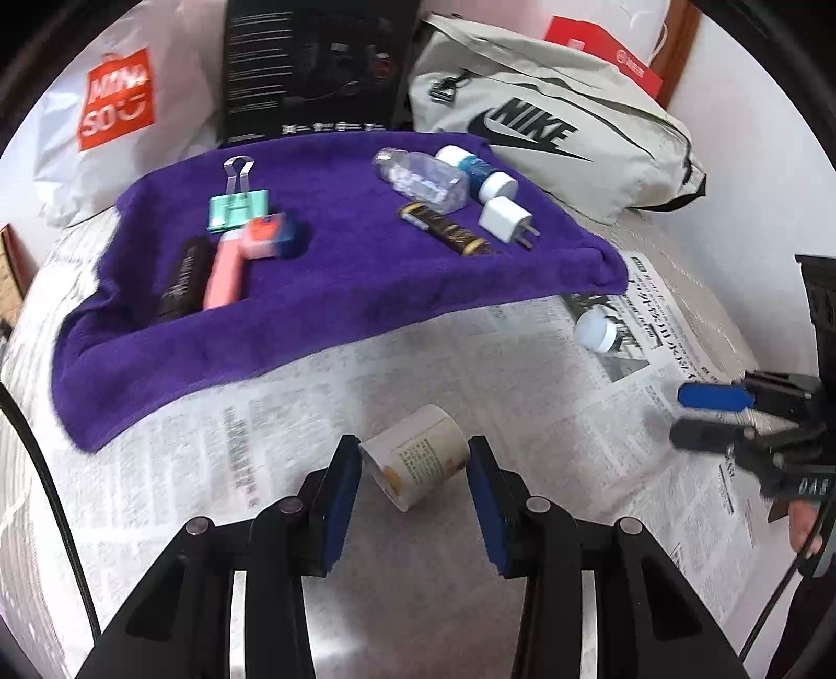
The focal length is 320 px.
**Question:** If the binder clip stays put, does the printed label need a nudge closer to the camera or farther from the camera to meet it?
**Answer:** Farther.

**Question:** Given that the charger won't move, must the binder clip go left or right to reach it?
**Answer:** Right.

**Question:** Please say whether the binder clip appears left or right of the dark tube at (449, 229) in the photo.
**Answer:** Left.

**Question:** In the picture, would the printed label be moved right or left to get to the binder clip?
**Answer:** Left.

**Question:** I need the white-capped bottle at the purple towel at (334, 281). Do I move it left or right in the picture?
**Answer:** Left.

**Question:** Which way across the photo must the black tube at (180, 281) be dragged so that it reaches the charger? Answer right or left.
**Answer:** Right.

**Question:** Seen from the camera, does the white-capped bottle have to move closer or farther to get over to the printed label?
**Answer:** Closer.

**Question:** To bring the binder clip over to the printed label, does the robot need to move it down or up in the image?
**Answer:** Down.

